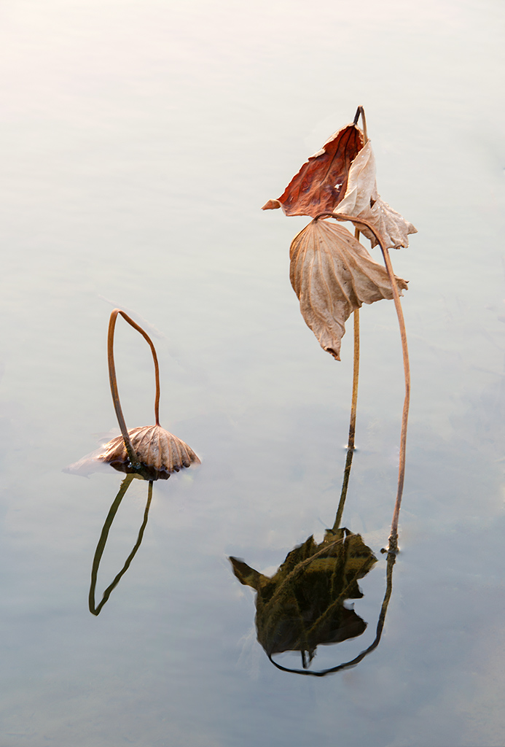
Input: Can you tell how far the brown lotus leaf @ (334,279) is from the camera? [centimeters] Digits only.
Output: 179.9
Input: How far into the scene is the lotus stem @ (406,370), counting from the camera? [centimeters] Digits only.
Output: 171.2
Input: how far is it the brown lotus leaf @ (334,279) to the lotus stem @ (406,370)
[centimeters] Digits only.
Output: 21.7
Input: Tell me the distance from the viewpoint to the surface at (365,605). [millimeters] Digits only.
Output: 1741
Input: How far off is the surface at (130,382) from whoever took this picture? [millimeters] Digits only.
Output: 2239
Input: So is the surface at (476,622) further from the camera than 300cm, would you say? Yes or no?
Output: no
